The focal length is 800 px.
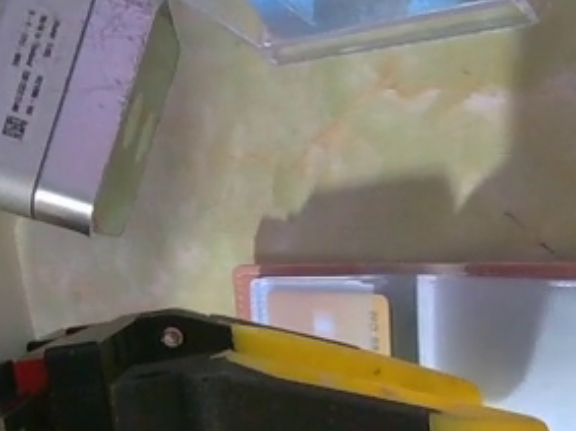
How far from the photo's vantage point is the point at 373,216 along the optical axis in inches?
9.44

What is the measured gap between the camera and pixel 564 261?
0.620 ft

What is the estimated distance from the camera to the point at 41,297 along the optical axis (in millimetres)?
413

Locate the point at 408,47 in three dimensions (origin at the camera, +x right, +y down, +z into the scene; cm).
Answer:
(3.4, -4.7, 22.9)

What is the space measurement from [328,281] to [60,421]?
0.11 metres

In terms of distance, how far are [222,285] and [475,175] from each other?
0.12m

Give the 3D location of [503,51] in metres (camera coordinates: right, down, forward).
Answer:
(0.055, -0.042, 0.204)

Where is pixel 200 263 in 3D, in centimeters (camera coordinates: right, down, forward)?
(-3.2, 1.9, 30.9)

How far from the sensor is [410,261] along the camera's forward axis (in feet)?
0.75

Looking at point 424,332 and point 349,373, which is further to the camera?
point 424,332

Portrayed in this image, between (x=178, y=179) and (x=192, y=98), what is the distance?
0.03 m

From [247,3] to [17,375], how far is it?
15.1cm

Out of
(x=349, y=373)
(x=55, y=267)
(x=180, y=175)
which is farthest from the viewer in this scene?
(x=55, y=267)

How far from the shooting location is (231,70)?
0.29 m

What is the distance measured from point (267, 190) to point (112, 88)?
0.14 metres

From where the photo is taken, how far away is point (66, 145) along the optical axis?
5.42 inches

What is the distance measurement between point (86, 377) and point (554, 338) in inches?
4.12

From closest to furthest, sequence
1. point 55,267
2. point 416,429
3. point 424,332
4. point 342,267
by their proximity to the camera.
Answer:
1. point 416,429
2. point 424,332
3. point 342,267
4. point 55,267

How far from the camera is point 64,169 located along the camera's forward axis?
137 mm

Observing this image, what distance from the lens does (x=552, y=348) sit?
7.04 inches

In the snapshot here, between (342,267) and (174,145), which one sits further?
(174,145)

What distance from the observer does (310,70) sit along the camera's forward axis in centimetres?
26.0
